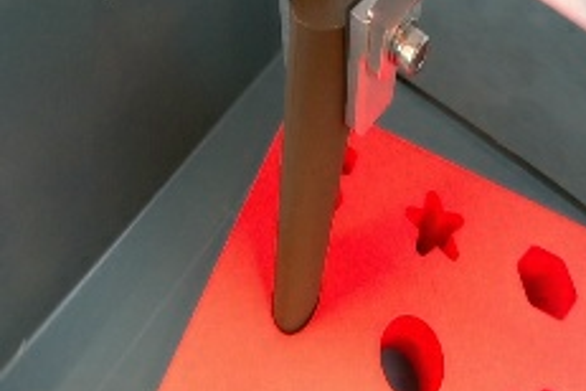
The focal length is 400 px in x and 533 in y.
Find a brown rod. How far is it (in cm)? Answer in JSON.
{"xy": [315, 105], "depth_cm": 12.4}
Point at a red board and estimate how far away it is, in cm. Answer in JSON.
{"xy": [508, 318], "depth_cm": 22.7}
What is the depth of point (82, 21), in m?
0.229
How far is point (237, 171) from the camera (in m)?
0.317
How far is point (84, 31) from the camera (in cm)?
23.1
